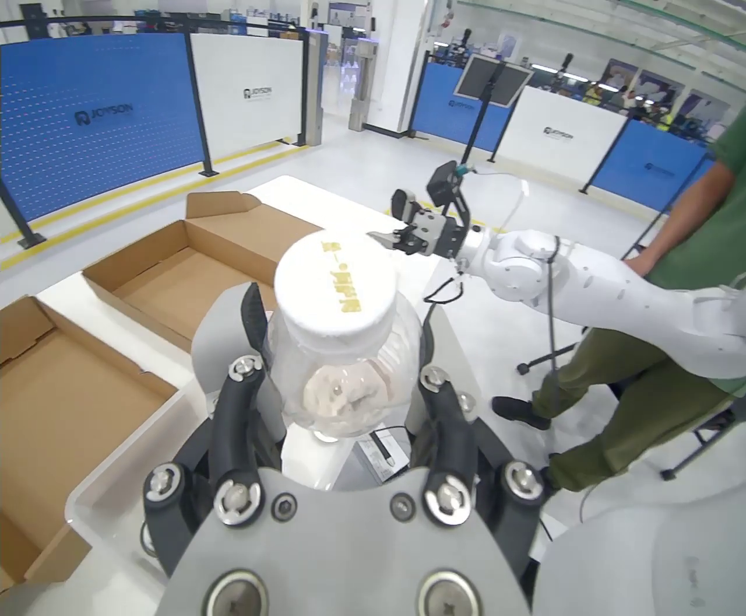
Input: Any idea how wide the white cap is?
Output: 3.6cm
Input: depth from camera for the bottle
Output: 8.0cm
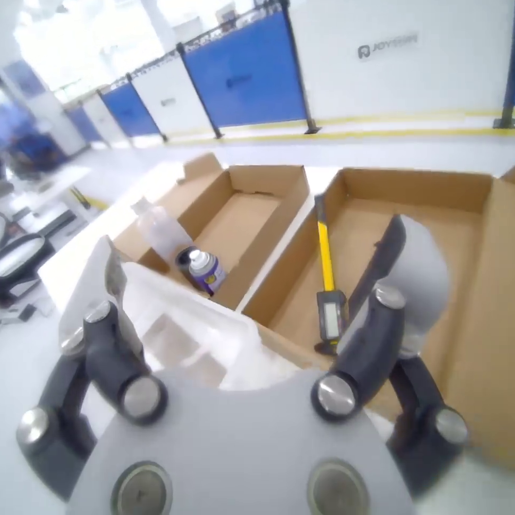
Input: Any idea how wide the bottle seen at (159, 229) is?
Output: 6.0cm
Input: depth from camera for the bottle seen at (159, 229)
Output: 43.9cm
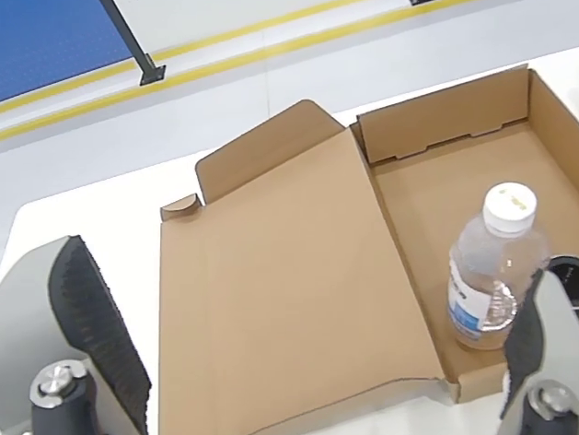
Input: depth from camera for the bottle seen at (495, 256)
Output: 29.2cm
